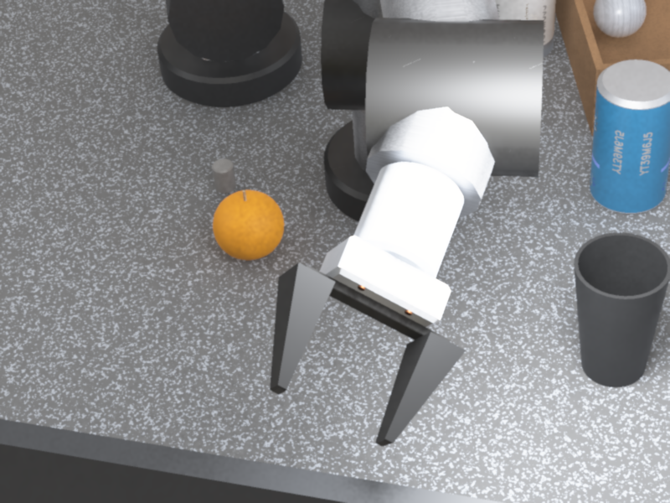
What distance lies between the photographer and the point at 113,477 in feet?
3.25

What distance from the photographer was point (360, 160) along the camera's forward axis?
132.8 centimetres

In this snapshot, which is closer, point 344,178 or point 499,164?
point 499,164

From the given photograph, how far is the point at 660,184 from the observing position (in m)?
1.30

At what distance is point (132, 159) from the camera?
4.643ft

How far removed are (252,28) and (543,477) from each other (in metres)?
0.53

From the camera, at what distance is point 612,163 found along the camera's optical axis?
1.28m

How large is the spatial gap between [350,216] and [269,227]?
0.296 feet

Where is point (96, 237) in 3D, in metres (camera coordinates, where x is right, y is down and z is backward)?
(-0.210, -0.012, -1.339)

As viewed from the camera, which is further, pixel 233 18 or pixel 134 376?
pixel 233 18

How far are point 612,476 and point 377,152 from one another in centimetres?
31.9

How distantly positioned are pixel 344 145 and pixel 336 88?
12.1 centimetres

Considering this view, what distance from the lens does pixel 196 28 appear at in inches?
55.45

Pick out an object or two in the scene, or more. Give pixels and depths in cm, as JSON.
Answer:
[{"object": "cylinder", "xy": [224, 176], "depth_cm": 135.6}, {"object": "can", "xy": [631, 137], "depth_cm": 125.7}]

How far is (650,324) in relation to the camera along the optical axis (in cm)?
112.7

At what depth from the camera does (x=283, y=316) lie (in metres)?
0.93

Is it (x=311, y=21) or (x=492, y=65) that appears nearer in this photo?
(x=492, y=65)

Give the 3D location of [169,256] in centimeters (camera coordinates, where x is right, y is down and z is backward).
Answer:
(-14.3, 0.4, -131.5)
